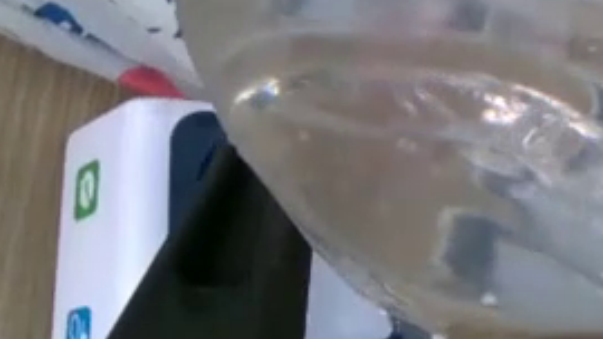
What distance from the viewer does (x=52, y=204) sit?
272 millimetres

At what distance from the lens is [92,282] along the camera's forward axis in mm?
248

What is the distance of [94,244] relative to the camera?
0.251m

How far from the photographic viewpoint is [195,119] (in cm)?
24.6

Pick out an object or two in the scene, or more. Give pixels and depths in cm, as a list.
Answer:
- scanner (110, 257): 24.3 cm

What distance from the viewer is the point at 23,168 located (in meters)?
0.269

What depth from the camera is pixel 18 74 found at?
0.274 meters

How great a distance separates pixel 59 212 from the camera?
0.273m

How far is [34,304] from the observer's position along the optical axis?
263mm
